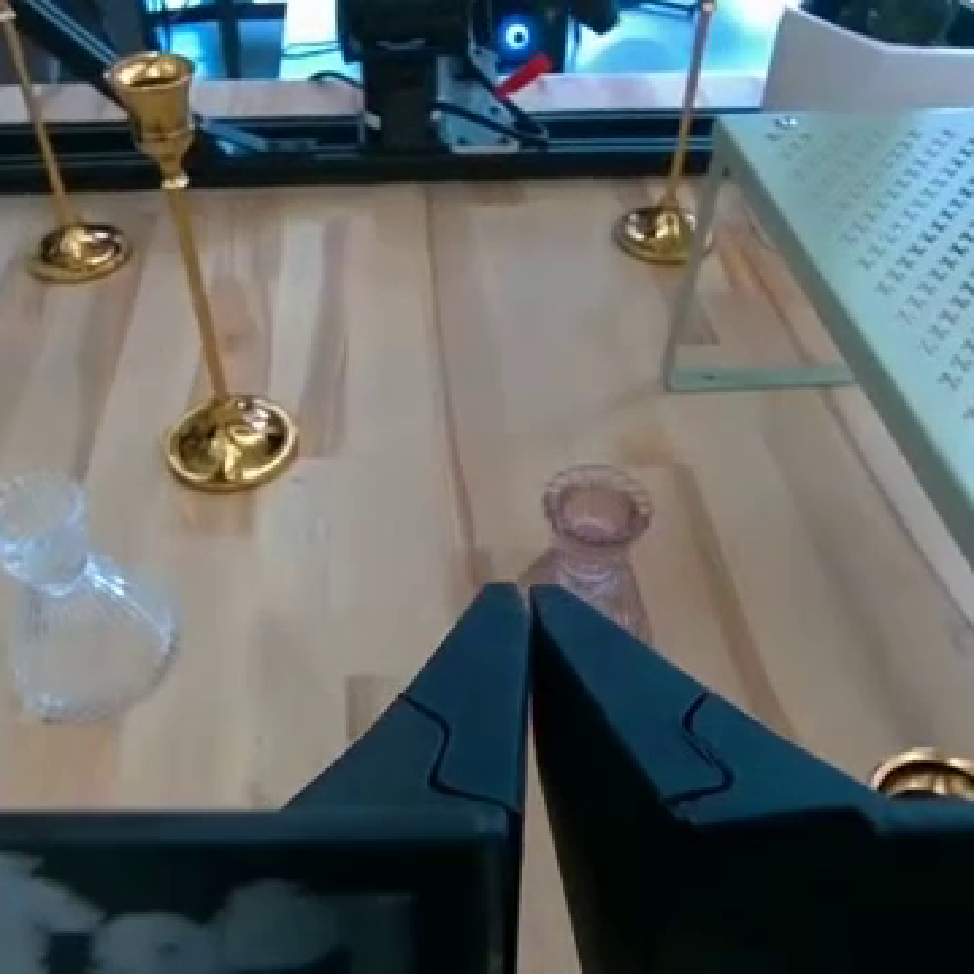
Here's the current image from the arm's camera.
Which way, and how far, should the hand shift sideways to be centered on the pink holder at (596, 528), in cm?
3.7 cm right

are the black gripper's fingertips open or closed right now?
closed, tips together

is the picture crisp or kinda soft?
a bit soft and blurry

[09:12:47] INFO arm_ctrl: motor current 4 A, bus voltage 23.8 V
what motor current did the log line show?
4 A

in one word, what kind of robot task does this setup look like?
manipulation

